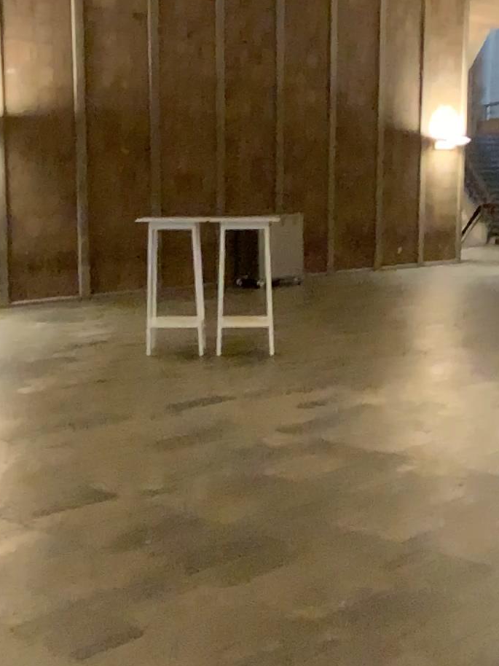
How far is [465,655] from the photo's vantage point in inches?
146

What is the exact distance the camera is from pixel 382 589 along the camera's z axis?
4.28 metres

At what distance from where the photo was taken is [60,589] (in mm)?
4246

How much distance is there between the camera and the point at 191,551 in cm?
465

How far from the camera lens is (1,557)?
4.57 m
